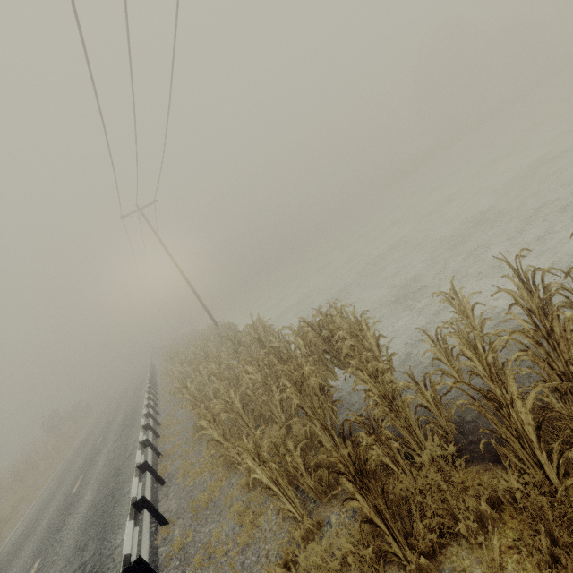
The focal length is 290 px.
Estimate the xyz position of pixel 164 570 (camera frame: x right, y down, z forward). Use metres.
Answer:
(-2.32, 5.40, 5.45)

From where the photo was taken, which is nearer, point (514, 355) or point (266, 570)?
point (514, 355)

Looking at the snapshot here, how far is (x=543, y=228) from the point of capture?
8297 millimetres

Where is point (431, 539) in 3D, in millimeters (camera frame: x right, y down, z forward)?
(1692, 2942, 3332)

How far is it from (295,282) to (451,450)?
26596mm

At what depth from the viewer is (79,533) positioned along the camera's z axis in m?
8.61

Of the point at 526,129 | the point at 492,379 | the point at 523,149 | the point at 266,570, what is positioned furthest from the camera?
the point at 526,129

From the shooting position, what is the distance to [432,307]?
832 cm

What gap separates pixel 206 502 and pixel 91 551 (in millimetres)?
3813

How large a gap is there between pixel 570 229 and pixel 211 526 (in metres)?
11.0

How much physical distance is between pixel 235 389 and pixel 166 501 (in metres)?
3.52

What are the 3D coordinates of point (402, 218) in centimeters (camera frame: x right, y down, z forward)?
(979, -578, 2419)

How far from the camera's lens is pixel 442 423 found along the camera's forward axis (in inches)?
175

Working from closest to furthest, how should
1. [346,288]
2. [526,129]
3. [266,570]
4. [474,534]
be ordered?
[474,534], [266,570], [346,288], [526,129]

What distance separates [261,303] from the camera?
105 feet

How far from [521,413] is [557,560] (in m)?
1.29

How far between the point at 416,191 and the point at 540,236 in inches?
1104

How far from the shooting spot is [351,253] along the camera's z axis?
24.3m

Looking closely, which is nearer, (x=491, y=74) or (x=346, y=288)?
(x=346, y=288)

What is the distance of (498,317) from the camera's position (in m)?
6.25

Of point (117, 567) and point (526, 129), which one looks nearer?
point (117, 567)
